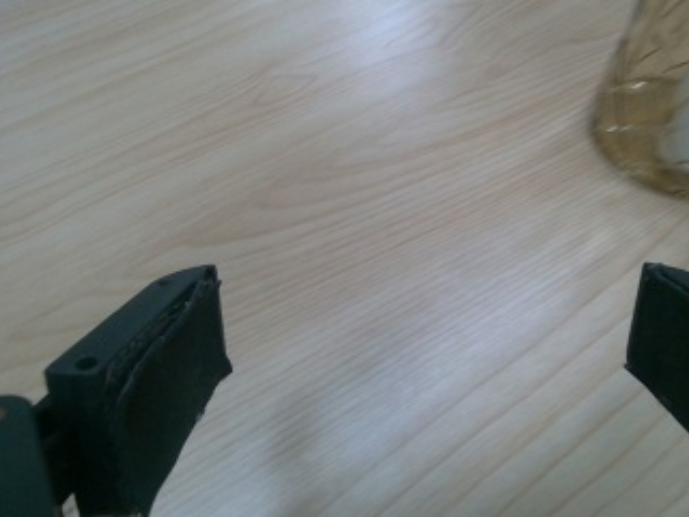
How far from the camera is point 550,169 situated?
0.18 meters

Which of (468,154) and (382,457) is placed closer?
(382,457)

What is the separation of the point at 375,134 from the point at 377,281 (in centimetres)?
6.9

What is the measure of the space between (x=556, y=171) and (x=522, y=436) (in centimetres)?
10.6

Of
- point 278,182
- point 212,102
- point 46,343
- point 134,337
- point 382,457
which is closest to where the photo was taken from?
point 134,337

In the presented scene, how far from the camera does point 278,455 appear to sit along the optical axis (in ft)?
0.46

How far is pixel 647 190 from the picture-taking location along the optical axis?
0.18m

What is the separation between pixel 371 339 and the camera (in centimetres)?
15.6

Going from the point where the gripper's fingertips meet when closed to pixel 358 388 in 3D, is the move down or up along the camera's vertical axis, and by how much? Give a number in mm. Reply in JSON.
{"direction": "down", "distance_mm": 34}

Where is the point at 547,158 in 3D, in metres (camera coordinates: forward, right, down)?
(0.188, 0.084, -0.041)

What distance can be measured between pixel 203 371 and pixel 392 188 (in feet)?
0.40

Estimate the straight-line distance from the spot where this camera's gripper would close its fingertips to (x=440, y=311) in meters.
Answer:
0.05

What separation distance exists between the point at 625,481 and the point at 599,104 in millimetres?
140

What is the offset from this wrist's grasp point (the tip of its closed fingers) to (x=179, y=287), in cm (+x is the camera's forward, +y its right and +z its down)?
(-3.1, -4.5, -0.3)

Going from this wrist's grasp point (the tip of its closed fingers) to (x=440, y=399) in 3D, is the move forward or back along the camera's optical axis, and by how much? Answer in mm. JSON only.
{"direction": "forward", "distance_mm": 32}

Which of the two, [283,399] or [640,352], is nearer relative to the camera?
[640,352]

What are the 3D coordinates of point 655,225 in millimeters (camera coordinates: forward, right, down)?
(169, 118, -13)

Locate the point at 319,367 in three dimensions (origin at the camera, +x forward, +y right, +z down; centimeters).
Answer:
(15.3, -0.8, 3.5)

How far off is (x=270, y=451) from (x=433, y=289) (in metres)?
0.07

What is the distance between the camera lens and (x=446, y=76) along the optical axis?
214 mm

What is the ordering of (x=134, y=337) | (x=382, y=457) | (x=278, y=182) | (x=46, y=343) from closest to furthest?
(x=134, y=337) < (x=382, y=457) < (x=46, y=343) < (x=278, y=182)

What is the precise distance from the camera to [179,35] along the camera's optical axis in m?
0.24

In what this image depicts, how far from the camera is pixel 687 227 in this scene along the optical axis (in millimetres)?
167

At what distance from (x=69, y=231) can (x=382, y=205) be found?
0.12 metres

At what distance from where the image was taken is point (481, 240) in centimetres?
17.1

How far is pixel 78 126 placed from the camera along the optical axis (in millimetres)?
213
